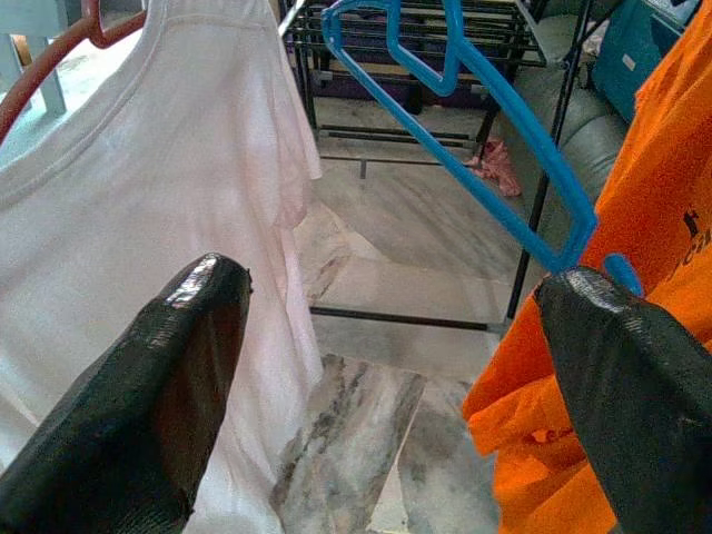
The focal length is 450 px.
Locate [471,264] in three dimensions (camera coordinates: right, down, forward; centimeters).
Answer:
(28.5, 0.1, 111.5)

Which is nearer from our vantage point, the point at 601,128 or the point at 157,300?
the point at 157,300

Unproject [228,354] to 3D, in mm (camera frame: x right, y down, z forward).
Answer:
(-24, 17, 87)

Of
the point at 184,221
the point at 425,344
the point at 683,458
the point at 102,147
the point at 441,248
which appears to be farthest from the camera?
the point at 441,248

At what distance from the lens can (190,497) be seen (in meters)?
0.08

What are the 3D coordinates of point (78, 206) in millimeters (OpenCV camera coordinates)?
(-153, -32, 249)

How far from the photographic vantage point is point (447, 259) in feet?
3.68

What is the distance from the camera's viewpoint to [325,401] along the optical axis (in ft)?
2.82

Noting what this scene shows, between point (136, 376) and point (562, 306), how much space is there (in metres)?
0.08

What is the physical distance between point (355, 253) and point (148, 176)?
0.84 m

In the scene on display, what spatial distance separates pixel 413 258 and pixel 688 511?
1.06 metres

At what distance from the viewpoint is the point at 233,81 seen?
37.0cm

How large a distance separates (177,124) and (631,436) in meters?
0.32

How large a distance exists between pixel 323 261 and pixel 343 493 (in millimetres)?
519

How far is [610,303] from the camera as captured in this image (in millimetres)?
78

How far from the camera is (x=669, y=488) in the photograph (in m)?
0.06

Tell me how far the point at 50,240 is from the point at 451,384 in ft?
2.57

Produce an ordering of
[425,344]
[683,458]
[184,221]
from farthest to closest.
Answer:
[425,344], [184,221], [683,458]

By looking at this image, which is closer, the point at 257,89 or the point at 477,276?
the point at 257,89

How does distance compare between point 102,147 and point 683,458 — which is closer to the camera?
point 683,458

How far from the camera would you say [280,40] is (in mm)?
415

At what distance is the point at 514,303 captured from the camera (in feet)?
3.12

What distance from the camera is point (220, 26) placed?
340 mm
